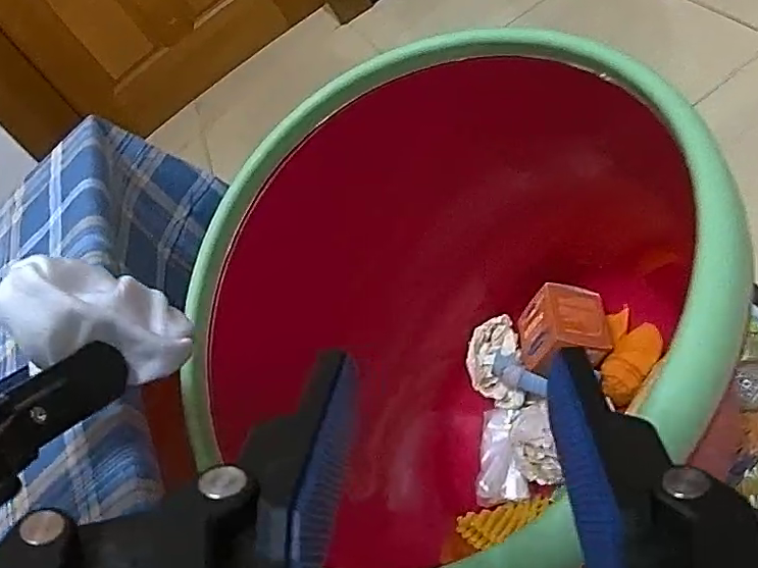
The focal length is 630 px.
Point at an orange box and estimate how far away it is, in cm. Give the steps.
Pixel: (562, 315)
Edges: (518, 332), (605, 317)
Span in the image = sqrt((605 - 518)**2 + (332 - 317)**2) = 88 px
Physical span ~ 6.0 cm
Depth = focal length * physical span / span in the image = 630 * 6.0 / 88 = 43.0 cm
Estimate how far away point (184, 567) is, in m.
0.06
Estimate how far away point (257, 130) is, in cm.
147.9
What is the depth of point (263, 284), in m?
0.31
